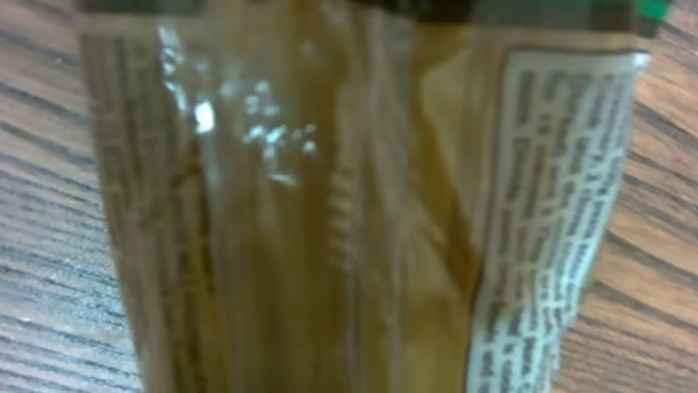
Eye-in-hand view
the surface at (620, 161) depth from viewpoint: 3.5 inches
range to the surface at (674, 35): 3.3 inches
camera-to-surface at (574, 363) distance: 4.2 inches
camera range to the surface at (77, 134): 3.2 inches
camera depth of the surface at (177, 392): 2.6 inches
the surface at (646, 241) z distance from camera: 3.9 inches
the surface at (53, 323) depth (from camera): 3.7 inches
